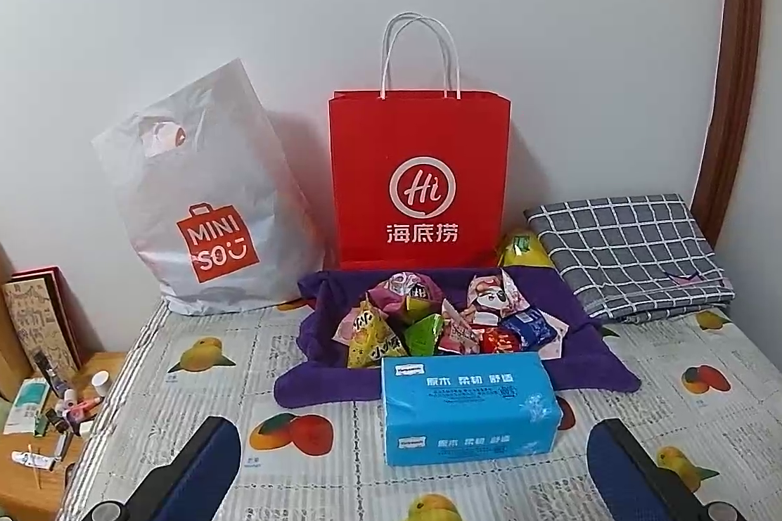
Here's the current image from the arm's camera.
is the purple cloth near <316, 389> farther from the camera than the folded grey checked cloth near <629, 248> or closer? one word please Closer
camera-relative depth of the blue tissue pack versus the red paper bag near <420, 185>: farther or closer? Closer
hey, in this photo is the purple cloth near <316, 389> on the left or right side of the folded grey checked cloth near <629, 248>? Left
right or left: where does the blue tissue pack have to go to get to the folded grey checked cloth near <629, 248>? Right
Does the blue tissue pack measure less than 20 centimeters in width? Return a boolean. True
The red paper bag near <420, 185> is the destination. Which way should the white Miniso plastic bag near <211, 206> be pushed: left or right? Right
